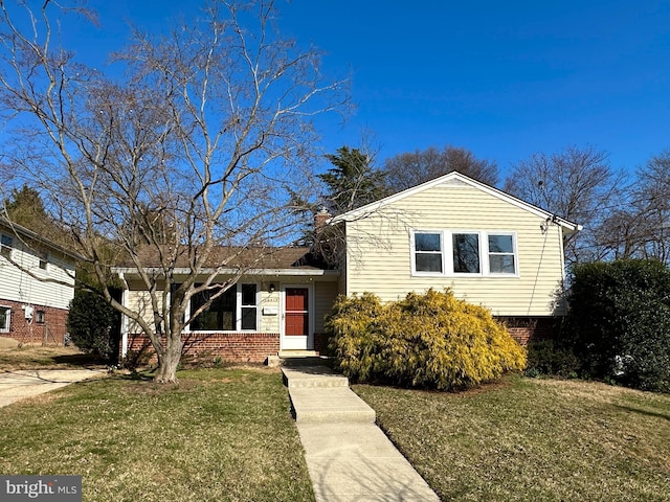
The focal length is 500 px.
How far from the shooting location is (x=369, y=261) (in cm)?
1333

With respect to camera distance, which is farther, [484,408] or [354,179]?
[354,179]

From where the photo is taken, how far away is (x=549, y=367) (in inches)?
477

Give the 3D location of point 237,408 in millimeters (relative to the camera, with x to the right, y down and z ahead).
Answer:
(-1528, 2459, 7820)

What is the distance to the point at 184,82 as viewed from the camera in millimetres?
9422

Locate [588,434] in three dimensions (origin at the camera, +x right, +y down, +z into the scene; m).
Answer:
(3.59, 2.60, 7.09)

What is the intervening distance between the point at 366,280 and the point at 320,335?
2.33 metres

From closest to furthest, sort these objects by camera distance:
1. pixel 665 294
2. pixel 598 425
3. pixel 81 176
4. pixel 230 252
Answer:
pixel 598 425, pixel 81 176, pixel 665 294, pixel 230 252

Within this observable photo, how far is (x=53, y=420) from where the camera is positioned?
6.77m

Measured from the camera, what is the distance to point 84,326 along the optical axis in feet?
43.4

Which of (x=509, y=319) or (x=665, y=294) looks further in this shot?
(x=509, y=319)

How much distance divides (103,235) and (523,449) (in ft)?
28.0

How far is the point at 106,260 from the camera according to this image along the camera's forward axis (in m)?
13.5

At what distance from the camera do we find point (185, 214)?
960 cm

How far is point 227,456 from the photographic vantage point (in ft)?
18.2

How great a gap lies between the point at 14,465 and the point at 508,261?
39.7 feet

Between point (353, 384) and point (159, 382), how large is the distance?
147 inches

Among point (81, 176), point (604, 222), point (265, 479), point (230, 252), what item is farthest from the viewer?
point (604, 222)

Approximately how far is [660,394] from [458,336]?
193 inches

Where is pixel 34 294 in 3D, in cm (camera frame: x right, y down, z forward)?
(-1317, 190, 2192)

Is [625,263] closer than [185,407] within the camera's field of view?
No

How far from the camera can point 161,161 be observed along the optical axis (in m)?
9.59

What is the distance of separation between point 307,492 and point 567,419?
5009 millimetres
